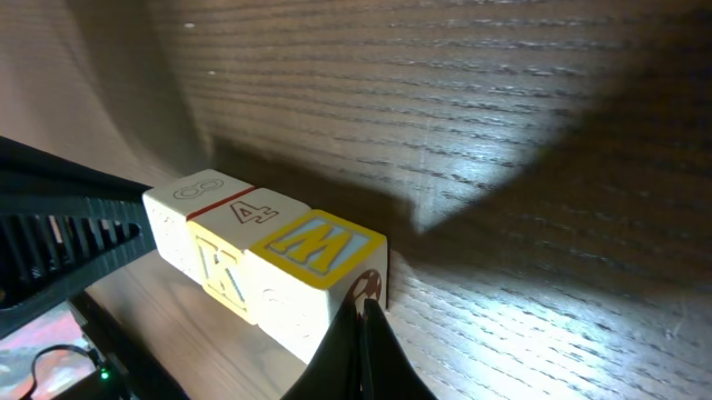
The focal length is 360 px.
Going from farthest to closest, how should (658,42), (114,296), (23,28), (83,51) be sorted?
(114,296), (23,28), (83,51), (658,42)

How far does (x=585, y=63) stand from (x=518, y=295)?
5.3 centimetres

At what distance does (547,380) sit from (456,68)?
0.080 m

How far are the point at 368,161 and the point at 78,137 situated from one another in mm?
270

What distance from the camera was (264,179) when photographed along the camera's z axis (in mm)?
136

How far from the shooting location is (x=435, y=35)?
76 mm

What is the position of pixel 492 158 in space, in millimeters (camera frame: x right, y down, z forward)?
(31, -9, 79)

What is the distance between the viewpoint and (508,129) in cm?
7.4

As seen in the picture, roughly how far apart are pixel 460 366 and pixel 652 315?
0.054 meters

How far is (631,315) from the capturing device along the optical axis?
0.072m

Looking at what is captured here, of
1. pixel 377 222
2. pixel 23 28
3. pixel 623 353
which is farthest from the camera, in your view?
pixel 23 28

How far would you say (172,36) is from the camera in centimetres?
13.9

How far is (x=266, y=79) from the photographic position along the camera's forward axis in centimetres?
11.5

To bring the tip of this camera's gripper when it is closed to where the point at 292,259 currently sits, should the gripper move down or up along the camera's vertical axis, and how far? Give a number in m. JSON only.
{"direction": "up", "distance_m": 0.019}

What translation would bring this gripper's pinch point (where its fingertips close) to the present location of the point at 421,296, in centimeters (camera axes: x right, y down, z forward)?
(2.0, -0.6, 1.3)

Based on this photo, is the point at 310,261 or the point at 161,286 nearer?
the point at 310,261

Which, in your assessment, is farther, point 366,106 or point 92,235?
point 92,235

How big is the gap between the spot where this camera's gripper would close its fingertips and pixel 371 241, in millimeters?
25

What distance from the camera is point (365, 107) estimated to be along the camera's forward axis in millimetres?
95

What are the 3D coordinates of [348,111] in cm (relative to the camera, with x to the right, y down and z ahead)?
(-0.1, -2.4, 9.9)

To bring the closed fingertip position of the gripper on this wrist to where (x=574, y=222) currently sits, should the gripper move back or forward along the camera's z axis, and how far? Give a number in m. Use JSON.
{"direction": "back", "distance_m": 0.022}

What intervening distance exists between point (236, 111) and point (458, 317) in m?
0.102

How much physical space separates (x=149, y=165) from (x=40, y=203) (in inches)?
3.35

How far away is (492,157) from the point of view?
0.259 feet

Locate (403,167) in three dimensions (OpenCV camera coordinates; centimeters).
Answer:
(1.3, -0.8, 9.5)

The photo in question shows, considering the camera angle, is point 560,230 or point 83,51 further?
point 83,51

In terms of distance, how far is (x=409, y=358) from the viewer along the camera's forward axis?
121mm
